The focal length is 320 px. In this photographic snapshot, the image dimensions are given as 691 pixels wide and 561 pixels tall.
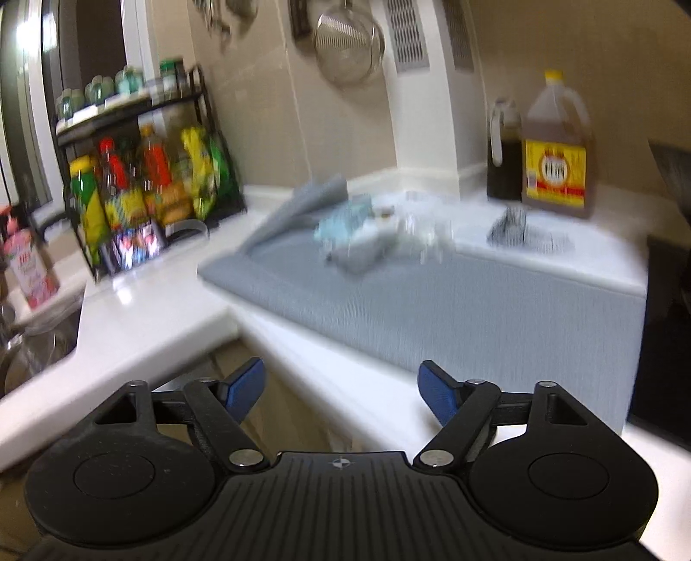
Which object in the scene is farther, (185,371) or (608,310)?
(185,371)

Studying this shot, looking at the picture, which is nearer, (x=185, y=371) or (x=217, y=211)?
(x=185, y=371)

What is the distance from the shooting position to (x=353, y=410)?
218 millimetres

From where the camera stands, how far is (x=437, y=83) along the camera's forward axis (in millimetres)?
494

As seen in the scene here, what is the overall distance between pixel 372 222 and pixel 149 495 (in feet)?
1.258

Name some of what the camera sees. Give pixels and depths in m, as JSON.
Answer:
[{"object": "darker grey scrap", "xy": [518, 229], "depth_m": 0.397}, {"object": "grey mat", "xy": [453, 310], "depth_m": 0.286}, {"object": "large yellow-labelled jug", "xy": [556, 150], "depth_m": 0.416}, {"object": "dark bottle", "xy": [503, 150], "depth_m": 0.497}]

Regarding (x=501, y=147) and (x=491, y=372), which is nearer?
(x=491, y=372)

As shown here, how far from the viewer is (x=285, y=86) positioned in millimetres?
469

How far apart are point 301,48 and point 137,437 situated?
1.887 feet

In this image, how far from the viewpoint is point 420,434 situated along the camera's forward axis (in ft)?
0.617

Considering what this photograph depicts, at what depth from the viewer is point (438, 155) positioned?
579 mm

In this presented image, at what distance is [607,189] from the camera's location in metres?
0.441

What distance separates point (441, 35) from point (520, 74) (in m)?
0.184

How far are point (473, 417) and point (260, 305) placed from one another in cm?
30.5

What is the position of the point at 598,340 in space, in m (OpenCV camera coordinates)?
(0.227, 0.046, 0.221)

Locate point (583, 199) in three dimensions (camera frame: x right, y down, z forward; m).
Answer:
(0.406, -0.151, 0.425)

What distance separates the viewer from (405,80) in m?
0.537

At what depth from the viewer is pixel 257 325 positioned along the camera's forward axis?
0.335 m
